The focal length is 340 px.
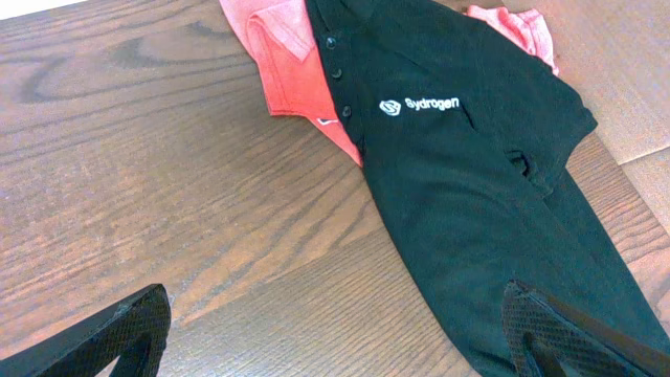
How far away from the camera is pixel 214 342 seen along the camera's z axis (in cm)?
28.2

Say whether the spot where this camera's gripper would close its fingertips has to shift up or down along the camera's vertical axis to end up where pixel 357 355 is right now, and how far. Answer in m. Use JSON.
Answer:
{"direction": "down", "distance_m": 0.112}

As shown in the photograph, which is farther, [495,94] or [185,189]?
[495,94]

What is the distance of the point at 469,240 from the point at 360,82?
0.630 feet

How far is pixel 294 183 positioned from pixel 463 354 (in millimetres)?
221

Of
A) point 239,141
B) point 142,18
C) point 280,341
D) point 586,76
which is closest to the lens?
point 280,341

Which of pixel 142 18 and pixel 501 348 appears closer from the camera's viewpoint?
pixel 501 348

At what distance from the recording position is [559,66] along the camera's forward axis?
1.352 ft

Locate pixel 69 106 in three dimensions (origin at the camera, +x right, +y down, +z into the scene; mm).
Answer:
(-251, -77, 321)

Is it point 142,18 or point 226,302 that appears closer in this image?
point 226,302

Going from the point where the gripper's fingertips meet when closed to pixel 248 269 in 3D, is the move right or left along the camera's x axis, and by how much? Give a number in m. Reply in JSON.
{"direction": "left", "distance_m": 0.074}

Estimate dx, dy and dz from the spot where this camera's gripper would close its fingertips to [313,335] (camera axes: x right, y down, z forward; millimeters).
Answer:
(-16, 94, 200)

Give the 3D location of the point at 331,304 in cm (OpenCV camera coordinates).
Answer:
(-0.1, 10.5, 30.4)

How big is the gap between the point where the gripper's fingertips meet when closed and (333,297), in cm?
22.1

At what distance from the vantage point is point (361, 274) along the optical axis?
316 mm

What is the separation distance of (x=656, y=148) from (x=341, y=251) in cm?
36.1

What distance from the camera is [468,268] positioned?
31.9 centimetres

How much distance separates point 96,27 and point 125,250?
23.7cm

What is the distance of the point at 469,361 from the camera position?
304 millimetres

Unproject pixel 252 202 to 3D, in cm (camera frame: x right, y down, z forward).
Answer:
(-7.5, 1.5, 32.1)

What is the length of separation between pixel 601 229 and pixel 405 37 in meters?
0.30

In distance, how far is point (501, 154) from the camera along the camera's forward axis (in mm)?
351

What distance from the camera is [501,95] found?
1.231 ft

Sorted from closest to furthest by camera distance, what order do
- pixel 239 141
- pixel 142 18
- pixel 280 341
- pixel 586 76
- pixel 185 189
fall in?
pixel 280 341
pixel 185 189
pixel 239 141
pixel 142 18
pixel 586 76

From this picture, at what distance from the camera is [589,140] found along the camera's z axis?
40.4 centimetres

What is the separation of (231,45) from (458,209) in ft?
0.96

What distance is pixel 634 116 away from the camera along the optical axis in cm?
37.0
